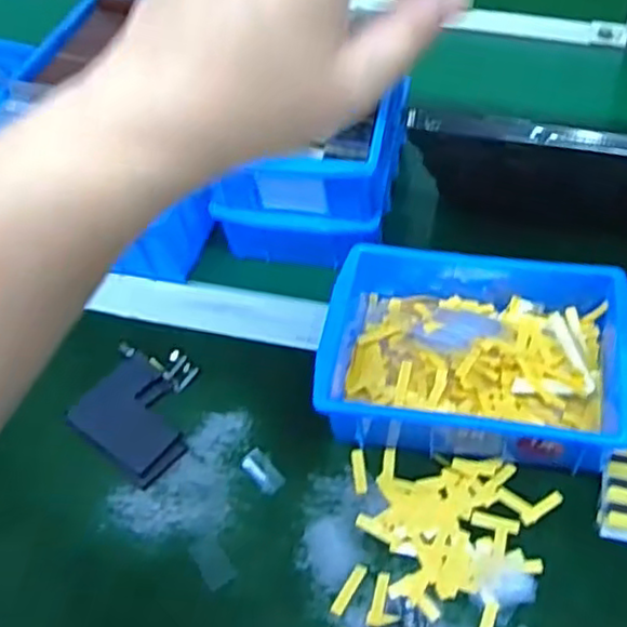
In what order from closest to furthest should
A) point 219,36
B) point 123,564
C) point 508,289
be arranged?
1. point 219,36
2. point 123,564
3. point 508,289

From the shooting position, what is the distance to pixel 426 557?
453 millimetres

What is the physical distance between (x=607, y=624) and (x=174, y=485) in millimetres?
284

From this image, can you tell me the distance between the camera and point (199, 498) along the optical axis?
497mm

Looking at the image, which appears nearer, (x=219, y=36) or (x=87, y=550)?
(x=219, y=36)

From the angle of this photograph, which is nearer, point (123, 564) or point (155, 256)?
point (123, 564)

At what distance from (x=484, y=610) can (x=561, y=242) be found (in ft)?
0.945

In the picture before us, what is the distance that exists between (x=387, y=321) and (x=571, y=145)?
201 mm

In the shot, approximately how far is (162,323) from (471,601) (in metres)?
0.300

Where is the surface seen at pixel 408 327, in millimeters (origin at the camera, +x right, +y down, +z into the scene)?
(70, 9, 519)

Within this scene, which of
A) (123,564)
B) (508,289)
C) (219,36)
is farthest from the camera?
(508,289)

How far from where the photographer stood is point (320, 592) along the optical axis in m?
0.453

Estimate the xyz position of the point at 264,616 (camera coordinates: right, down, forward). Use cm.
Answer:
(-2.6, 17.7, 45.1)

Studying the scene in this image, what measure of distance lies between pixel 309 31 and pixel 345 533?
353mm

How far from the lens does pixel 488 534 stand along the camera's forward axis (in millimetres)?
456

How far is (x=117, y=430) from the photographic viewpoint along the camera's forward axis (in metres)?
0.529

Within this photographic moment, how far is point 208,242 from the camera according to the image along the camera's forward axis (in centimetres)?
62.2

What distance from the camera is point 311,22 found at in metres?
0.190

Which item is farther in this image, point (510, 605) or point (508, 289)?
point (508, 289)

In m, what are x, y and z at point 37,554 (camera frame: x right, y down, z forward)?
(-0.165, 0.145, 0.488)

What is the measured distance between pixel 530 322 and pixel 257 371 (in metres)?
0.202

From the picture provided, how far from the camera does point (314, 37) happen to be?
0.192m

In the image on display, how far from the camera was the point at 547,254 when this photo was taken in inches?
22.84
